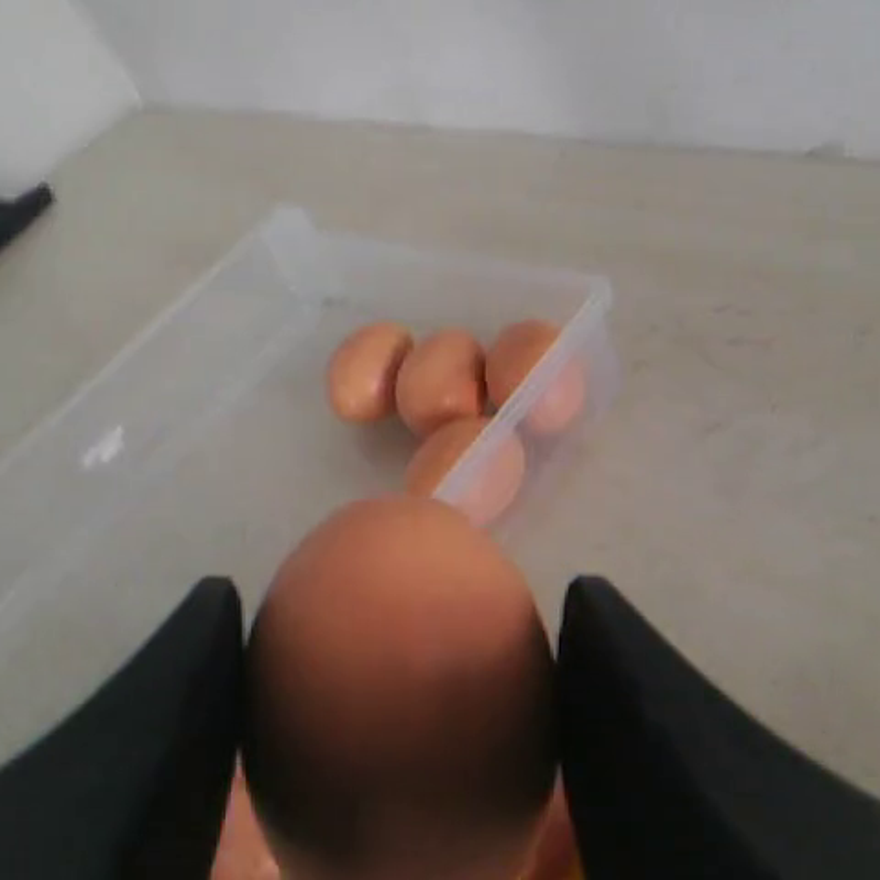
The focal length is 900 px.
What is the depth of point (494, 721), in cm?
9.9
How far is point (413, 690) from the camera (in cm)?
9.7
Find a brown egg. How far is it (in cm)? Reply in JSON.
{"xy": [440, 376], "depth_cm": 39.6}
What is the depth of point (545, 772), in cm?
10.5
